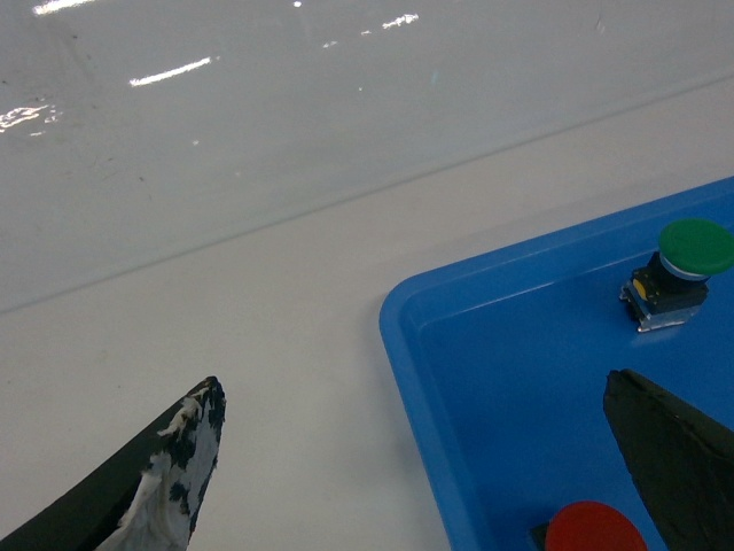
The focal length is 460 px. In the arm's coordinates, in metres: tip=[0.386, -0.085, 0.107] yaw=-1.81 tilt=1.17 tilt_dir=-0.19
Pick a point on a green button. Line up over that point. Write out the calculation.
Green button: pixel (696, 246)
Spot straight below the gripper: (443, 523)
Error right in the image: about 0.152 m
Error up in the image: about 0.123 m
Image right, in the arm's axes = (cos(yaw), sin(yaw)) = (cos(-1.81), sin(-1.81)) = (-0.237, -0.972)
Image up, in the arm's axes = (-sin(yaw), cos(yaw)) = (0.972, -0.237)
Move = error right * image right + error up * image up = 0.152 * (-0.237, -0.972) + 0.123 * (0.972, -0.237) = (0.084, -0.177) m
Target = tip + move = (0.386, -0.085) + (0.084, -0.177) = (0.470, -0.262) m
Length of the move = sqrt(0.084^2 + (-0.177)^2) = 0.196 m
Already lined up (within 0.02 m)? 0.196 >= 0.02, so no
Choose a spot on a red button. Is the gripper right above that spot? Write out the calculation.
Red button: pixel (587, 525)
Spot straight below the gripper: (443, 523)
Error right in the image: about 0.058 m
Error up in the image: about -0.011 m
Image right, in the arm's axes = (cos(yaw), sin(yaw)) = (cos(-1.81), sin(-1.81)) = (-0.237, -0.972)
Image up, in the arm's axes = (-sin(yaw), cos(yaw)) = (0.972, -0.237)
Move = error right * image right + error up * image up = 0.058 * (-0.237, -0.972) + (-0.011) * (0.972, -0.237) = (-0.024, -0.054) m
Target = tip + move = (0.386, -0.085) + (-0.024, -0.054) = (0.362, -0.139) m
Length of the move = sqrt((-0.024)^2 + (-0.054)^2) = 0.059 m
Lined up (within 0.02 m)? 0.059 >= 0.02, so no
